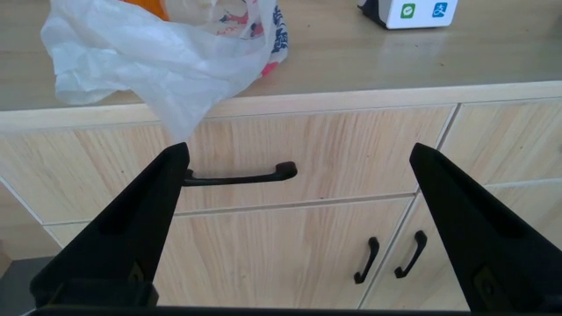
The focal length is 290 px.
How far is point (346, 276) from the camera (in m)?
0.482
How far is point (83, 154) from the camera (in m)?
0.253
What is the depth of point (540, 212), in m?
0.432
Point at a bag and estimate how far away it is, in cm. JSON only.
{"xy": [167, 48], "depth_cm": 17.8}
